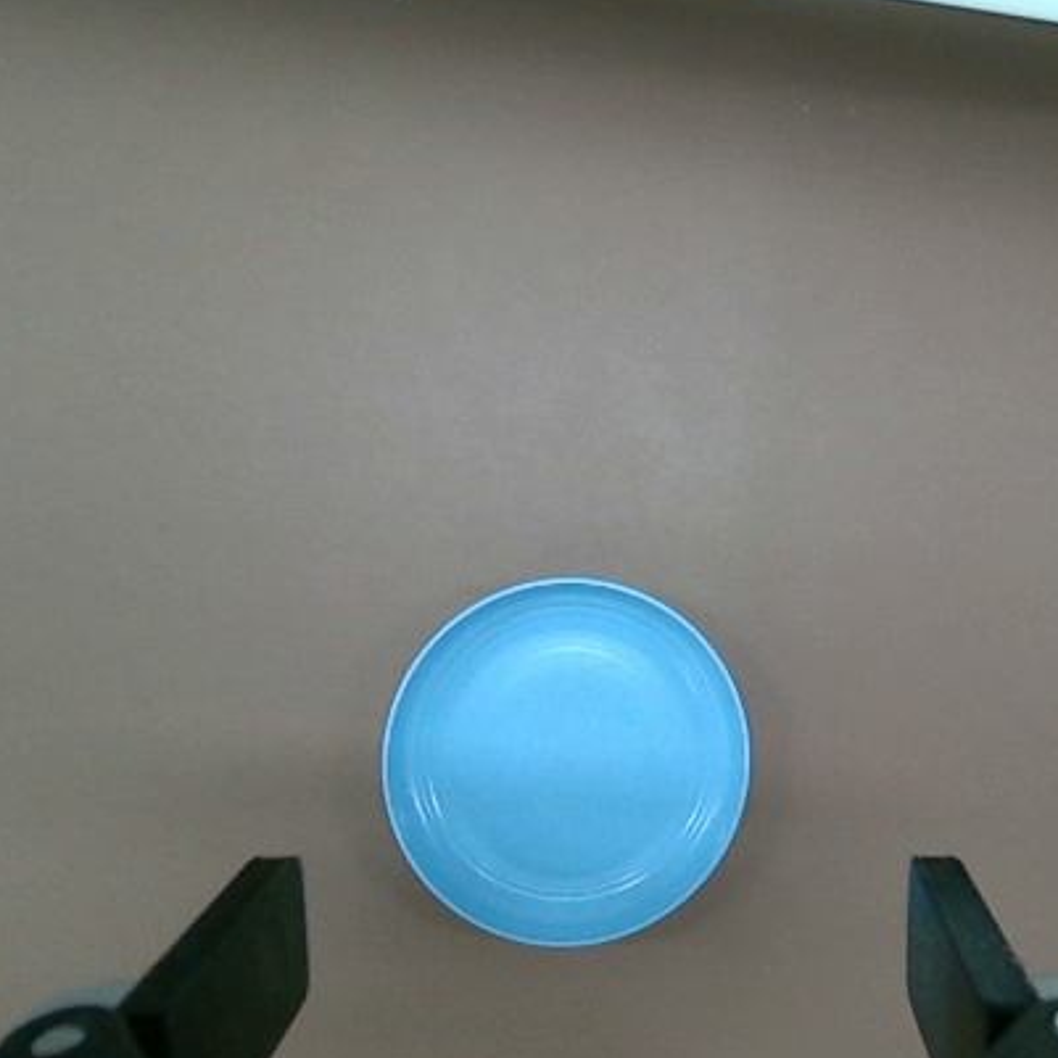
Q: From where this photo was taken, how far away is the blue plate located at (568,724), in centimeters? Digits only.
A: 57.1
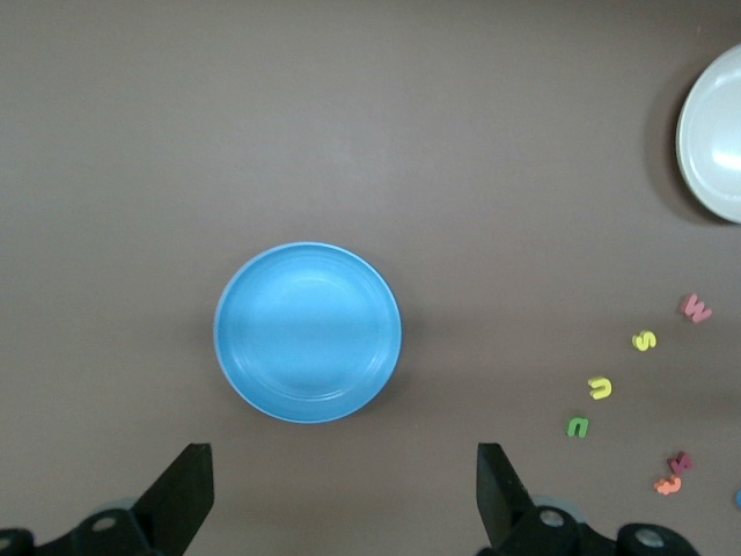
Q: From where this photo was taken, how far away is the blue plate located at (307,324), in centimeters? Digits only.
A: 49.6
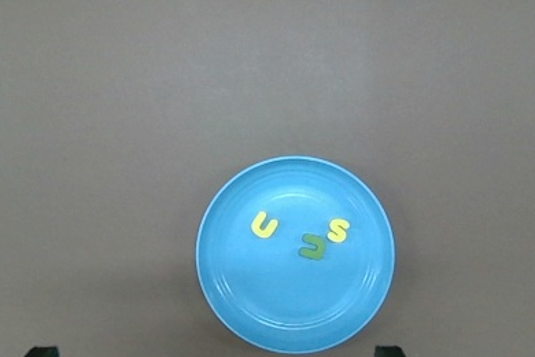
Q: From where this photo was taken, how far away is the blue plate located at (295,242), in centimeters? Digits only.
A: 54.6
